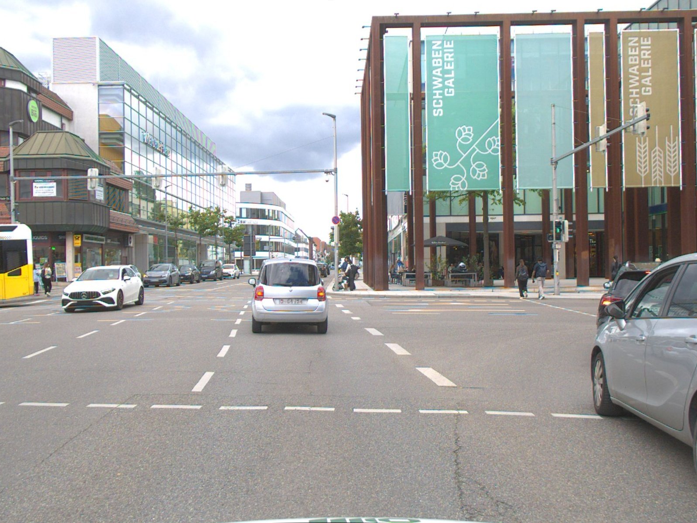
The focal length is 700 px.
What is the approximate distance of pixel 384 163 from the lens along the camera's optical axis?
120 ft

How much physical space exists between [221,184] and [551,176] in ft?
53.6

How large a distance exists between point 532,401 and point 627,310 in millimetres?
1617

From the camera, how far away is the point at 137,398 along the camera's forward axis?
788 centimetres

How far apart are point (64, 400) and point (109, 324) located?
9.69 m

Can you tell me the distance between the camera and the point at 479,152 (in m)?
34.7

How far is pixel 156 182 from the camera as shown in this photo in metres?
35.0

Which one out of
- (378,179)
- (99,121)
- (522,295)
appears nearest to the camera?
(522,295)

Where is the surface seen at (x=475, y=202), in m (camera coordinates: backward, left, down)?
(-49.82, -8.93, -3.97)

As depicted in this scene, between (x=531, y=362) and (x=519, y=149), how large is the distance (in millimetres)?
25190

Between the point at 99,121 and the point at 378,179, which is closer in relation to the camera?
the point at 378,179

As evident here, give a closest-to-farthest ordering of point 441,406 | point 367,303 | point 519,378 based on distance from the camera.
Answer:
point 441,406 → point 519,378 → point 367,303

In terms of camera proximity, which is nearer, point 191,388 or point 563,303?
point 191,388

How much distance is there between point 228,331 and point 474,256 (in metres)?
35.7

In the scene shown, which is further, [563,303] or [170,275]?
[170,275]

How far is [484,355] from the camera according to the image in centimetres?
1194

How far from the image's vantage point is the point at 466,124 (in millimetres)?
34693

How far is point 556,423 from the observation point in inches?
270

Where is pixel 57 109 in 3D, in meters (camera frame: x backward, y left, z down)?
(-58.16, 24.38, -12.15)

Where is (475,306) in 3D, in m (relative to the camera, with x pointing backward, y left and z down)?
(-24.58, -4.43, 1.49)

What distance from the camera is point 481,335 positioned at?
15019mm

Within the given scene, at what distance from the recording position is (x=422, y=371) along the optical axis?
9.98m

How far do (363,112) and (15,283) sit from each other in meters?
26.9
